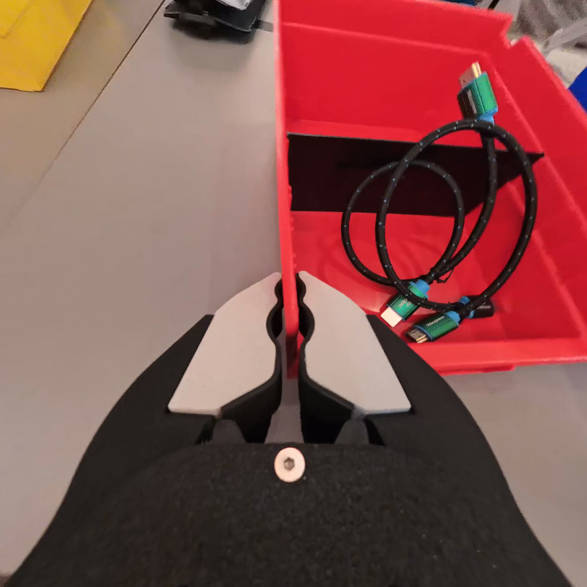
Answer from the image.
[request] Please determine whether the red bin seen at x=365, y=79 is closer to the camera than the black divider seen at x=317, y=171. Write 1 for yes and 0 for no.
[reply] 0
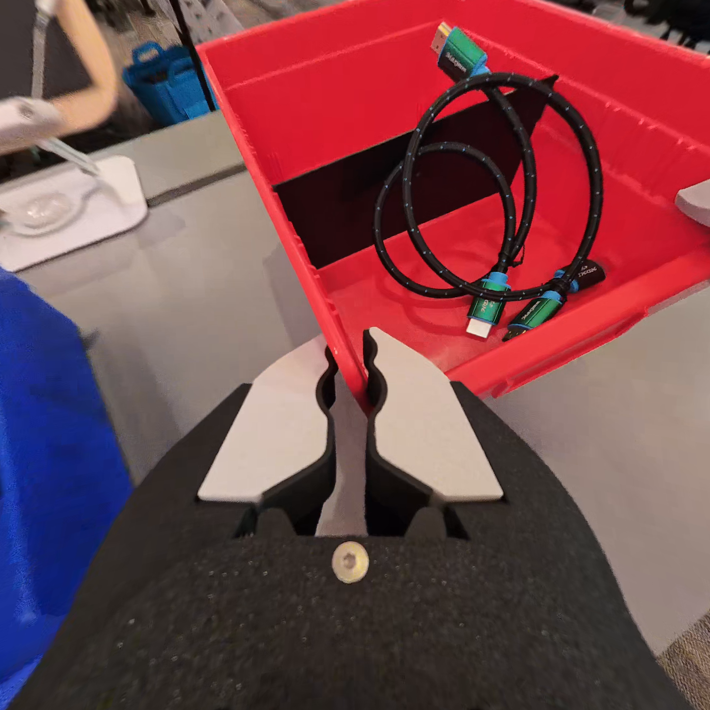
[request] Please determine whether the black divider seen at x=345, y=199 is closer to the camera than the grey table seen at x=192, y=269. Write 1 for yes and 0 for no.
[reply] 1
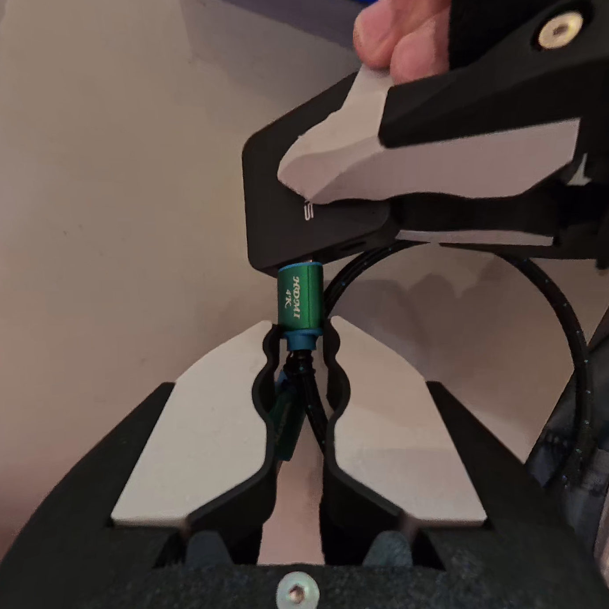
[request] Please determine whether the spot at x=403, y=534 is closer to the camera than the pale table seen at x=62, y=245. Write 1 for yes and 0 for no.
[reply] 1
